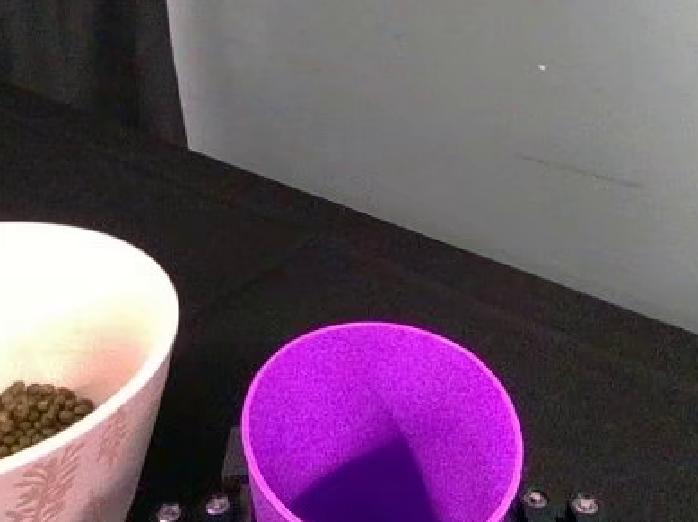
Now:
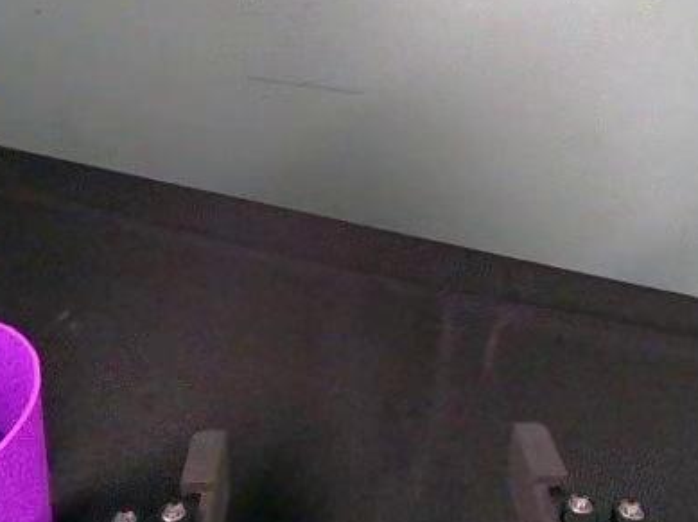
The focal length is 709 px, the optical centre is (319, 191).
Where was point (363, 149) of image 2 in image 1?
[634, 245]
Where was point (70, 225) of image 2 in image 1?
[385, 281]
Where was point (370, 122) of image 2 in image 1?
[648, 218]
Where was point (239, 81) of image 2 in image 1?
[508, 157]
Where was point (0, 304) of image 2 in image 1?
hidden
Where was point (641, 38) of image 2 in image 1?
out of view
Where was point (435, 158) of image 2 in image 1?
out of view
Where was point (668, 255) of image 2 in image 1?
out of view
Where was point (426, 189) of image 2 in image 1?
out of view
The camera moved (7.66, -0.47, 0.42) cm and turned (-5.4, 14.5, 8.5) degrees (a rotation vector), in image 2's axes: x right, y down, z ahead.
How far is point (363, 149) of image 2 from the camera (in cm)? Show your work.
Same point in image 1: (634, 245)
Lens distortion: small
Without the rotation = (634, 245) rotated by (5.4, -14.5, -8.5) degrees = (437, 146)
Parallax in x = 437 - 363 = 74 px
Pixels from centre = 437 - 319 = 118 px
Depth = (focal length × move right - pixels from centre × move ahead) / parallax = (709 × 7.66 - 118 × 0.42) / 74 = (5430.94 - 49.56) / 74 = 5381.38 / 74 = 72.7 cm
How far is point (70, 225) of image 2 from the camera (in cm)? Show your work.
Same point in image 1: (385, 281)
Lens distortion: small
Without the rotation = (385, 281) rotated by (5.4, -14.5, -8.5) degrees = (213, 217)
Parallax in x = 213 - 70 = 143 px
Pixels from centre = 213 - 319 = -106 px
Depth = (focal length × move right - pixels from centre × move ahead) / parallax = (709 × 7.66 - (-106) × 0.42) / 143 = (5430.94 - (-44.52)) / 143 = 5475.46 / 143 = 38.3 cm
